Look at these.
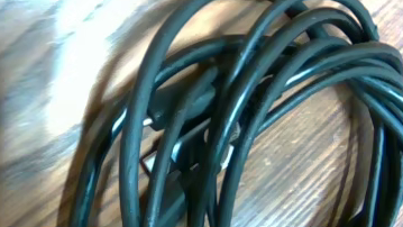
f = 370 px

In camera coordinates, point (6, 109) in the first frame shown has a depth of 3.1 in.
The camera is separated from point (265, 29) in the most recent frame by 4.2 in.
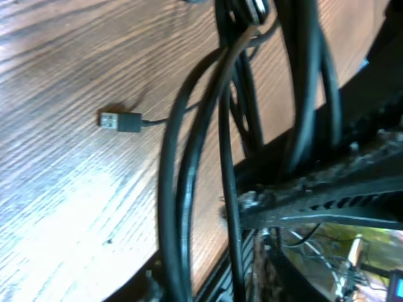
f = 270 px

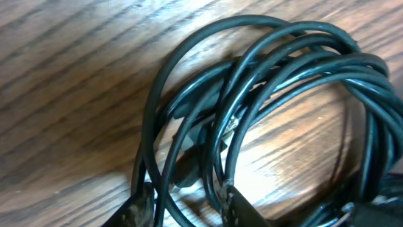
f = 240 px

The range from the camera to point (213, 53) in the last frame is 4.0 in.
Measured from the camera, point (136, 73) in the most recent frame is 3.7 in away.
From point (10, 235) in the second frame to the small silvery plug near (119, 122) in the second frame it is 4.0 in.
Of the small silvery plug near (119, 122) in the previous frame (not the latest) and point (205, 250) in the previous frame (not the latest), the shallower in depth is the small silvery plug near (119, 122) in the previous frame (not the latest).
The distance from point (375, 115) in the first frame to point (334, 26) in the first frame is 1.6 in.
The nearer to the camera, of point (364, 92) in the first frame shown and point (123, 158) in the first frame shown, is point (123, 158) in the first frame shown.
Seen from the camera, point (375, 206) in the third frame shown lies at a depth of 4.6 in.
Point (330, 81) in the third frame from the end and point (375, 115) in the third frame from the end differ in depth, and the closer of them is point (330, 81) in the third frame from the end.
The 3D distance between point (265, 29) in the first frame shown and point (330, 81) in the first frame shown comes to 1.2 in.
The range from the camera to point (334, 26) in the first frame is 5.4 in.
